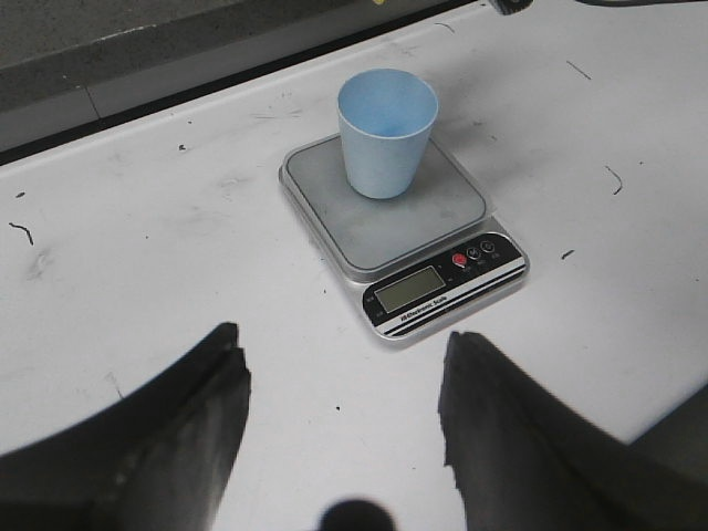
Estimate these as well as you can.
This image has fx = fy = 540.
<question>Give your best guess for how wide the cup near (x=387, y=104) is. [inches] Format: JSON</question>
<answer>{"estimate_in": 2.6}</answer>
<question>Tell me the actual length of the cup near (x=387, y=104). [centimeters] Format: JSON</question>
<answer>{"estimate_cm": 9.9}</answer>
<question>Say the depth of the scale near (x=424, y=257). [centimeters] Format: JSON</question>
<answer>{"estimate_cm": 43.8}</answer>
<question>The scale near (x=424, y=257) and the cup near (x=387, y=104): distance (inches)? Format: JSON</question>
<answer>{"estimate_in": 5.0}</answer>
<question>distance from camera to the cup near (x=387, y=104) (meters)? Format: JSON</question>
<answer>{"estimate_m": 0.434}</answer>
